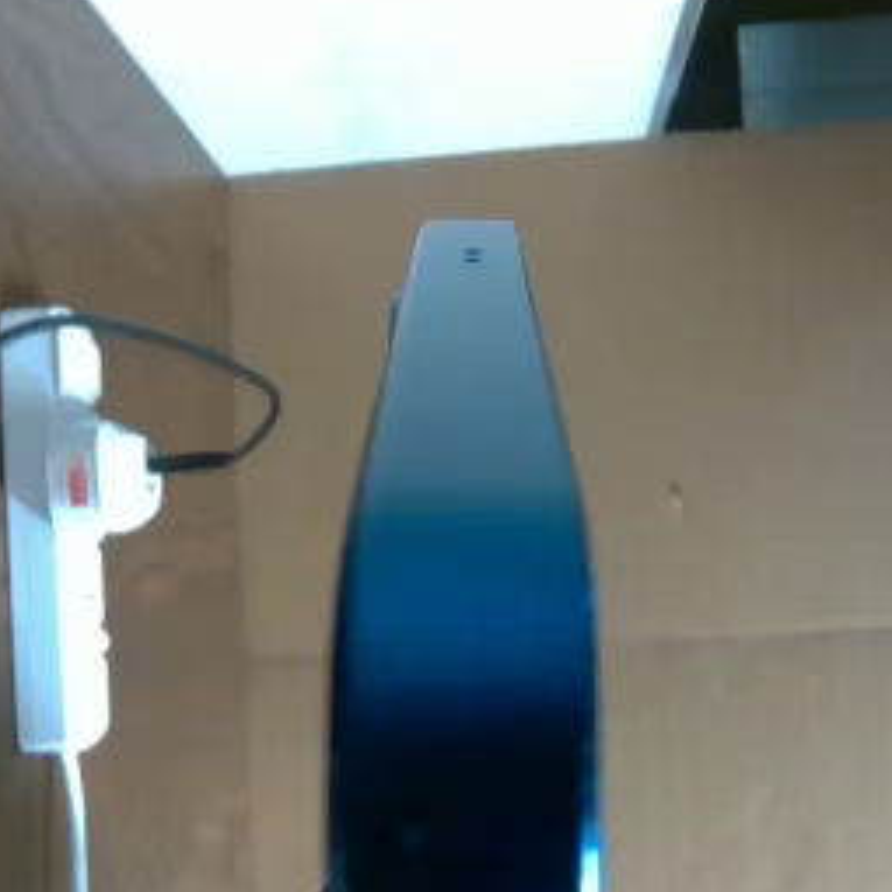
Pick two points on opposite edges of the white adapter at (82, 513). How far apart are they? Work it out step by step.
Actual size ≈ 20.1 cm
Endpoints: (72, 326), (95, 742)
Size in pixels = √((95 - 72)² + (742 - 326)²) = 417 px
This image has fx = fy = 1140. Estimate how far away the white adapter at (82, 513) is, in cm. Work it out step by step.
Depth = focal length · actual size / size in pixels = 1140 · 20.1 / 417 = 54.9 cm
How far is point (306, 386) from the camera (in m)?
0.97
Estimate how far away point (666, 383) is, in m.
0.94
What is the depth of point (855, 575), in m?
0.92
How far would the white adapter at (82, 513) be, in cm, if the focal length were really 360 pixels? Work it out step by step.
Depth = focal length · actual size / size in pixels = 360 · 20.1 / 417 = 17.4 cm
